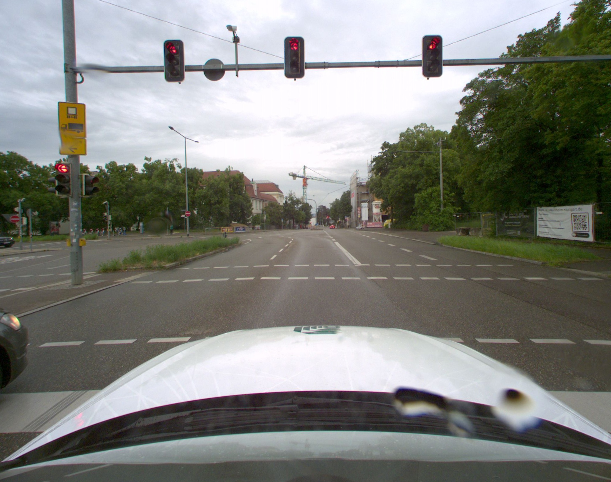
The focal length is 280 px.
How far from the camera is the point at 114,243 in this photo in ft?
90.7

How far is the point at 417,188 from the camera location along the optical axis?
36.0 metres

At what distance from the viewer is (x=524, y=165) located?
16529 millimetres

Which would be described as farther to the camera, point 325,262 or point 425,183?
point 425,183

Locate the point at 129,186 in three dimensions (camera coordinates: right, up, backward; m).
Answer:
(-31.62, 9.75, -51.60)

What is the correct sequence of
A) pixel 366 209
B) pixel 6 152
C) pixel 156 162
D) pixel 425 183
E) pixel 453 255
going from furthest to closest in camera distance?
1. pixel 366 209
2. pixel 156 162
3. pixel 6 152
4. pixel 425 183
5. pixel 453 255

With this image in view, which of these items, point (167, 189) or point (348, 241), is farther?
point (167, 189)

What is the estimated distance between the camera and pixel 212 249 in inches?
592

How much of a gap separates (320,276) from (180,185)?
51.1m

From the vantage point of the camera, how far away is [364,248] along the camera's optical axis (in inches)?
607

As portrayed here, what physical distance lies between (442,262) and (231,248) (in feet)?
38.2

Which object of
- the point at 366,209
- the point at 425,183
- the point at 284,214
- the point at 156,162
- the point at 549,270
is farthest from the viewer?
the point at 284,214

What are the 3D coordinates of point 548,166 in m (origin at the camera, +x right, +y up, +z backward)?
(13.33, 4.04, -14.98)

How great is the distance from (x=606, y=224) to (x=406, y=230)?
22568mm

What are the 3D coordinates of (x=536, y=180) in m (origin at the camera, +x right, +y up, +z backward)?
(13.00, 3.37, -15.42)

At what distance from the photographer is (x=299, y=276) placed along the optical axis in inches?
306

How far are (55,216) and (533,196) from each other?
7292 centimetres

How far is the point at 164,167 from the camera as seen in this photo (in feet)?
164

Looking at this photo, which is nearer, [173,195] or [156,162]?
[173,195]

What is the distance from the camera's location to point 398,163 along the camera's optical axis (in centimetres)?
4077

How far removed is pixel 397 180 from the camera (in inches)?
1511

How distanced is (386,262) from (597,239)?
11.7 m

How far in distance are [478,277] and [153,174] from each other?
53.7 m
